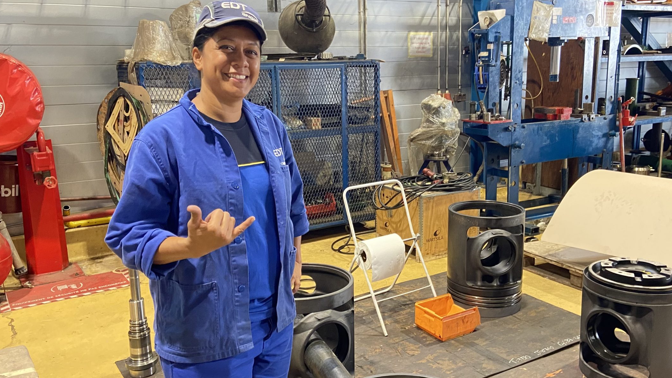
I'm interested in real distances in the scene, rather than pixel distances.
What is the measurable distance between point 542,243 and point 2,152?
165 inches

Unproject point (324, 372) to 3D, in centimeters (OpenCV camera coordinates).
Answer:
(-4, 72, 226)

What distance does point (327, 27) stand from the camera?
206 inches

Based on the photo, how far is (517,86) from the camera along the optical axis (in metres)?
5.10

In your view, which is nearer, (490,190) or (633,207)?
(633,207)

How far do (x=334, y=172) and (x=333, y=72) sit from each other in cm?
97

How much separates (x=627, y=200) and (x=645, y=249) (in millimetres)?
411

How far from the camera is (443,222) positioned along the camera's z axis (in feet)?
16.2

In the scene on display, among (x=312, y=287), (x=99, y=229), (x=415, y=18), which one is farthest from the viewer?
(x=415, y=18)

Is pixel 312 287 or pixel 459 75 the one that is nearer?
pixel 312 287

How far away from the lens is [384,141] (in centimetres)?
654

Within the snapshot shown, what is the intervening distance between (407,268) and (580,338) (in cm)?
187

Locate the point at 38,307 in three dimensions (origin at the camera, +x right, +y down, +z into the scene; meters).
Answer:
(-2.06, 0.82, 4.05)

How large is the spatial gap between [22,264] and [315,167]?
2549mm

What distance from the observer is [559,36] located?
5.10 metres

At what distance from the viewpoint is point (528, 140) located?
5.17 meters

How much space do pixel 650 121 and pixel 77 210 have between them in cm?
610

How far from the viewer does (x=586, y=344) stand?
9.39 feet

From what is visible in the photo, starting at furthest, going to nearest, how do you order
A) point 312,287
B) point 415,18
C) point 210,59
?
point 415,18 > point 312,287 > point 210,59

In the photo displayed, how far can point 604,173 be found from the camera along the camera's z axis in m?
4.26

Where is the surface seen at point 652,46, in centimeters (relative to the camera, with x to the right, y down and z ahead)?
(464, -209, 815)

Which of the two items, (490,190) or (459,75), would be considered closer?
(490,190)

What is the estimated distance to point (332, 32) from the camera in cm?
535
